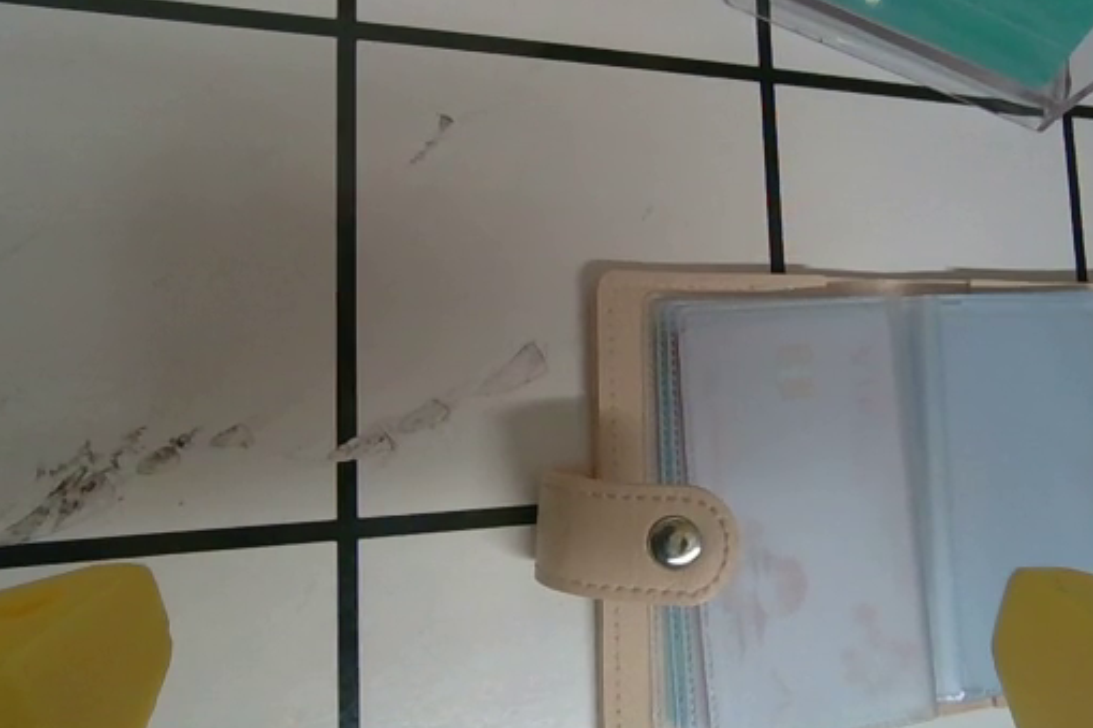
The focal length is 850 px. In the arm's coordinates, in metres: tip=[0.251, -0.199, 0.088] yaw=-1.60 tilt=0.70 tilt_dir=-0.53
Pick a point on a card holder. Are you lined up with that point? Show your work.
Card holder: at (875, 510)
Going straight down, the gripper lands at: (429, 522)
Error right in the image ≈ 0.101 m
Error up in the image ≈ -0.001 m
Image right, in the arm's axes = (cos(yaw), sin(yaw)) = (cos(-1.60), sin(-1.60)) = (-0.029, -1.000)
Image up, in the arm's axes = (-sin(yaw), cos(yaw)) = (1.000, -0.029)
Move = error right · image right + error up · image up = 0.101 · (-0.029, -1.000) + (-0.001) · (1.000, -0.029) = (-0.004, -0.101) m
New position = tip + move = (0.251, -0.199) + (-0.004, -0.101) = (0.247, -0.300) m
Length of the move = √((-0.004)² + (-0.101)²) = 0.101 m
Lined up (within 0.02 m)? 0.101 ≥ 0.02, so no
